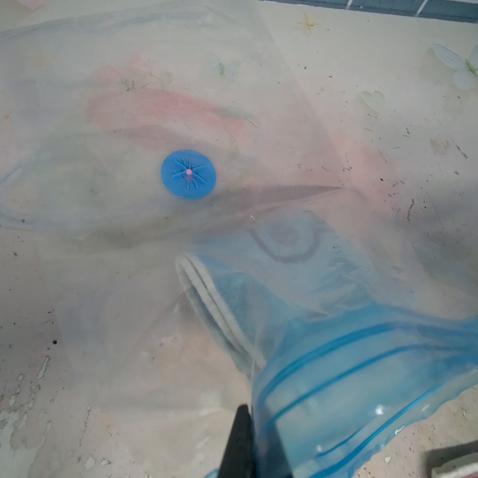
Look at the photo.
Operator: Before I do anything, I need to know how wide the round blue valve is.
Robot: 54mm
Operator: Which is more close to camera, the pale butterfly at pixel x=470, y=67 or the round blue valve?
Robot: the round blue valve
Operator: Now find how far the round blue valve at pixel x=188, y=173 is from the pale butterfly at pixel x=470, y=67.
Robot: 450mm
